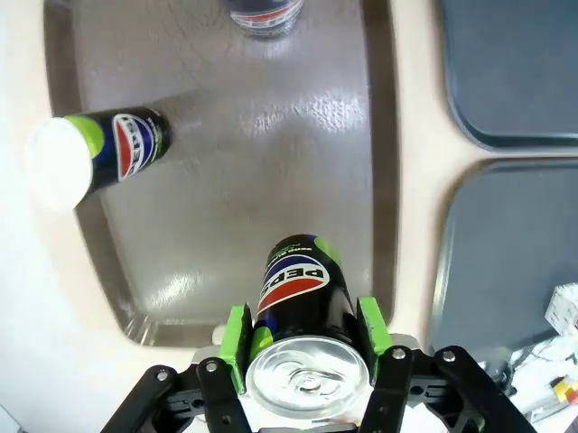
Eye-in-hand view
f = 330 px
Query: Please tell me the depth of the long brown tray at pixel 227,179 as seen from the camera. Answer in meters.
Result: Roughly 0.271 meters.
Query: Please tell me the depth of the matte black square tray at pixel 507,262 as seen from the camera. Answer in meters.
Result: Roughly 0.303 meters.
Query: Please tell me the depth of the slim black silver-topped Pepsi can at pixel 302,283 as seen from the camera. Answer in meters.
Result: Roughly 0.147 meters.
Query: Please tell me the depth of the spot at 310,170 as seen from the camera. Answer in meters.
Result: Roughly 0.267 meters.
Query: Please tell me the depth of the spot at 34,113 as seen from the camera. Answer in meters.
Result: Roughly 0.245 meters.
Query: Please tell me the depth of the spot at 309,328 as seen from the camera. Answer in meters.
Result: Roughly 0.115 meters.
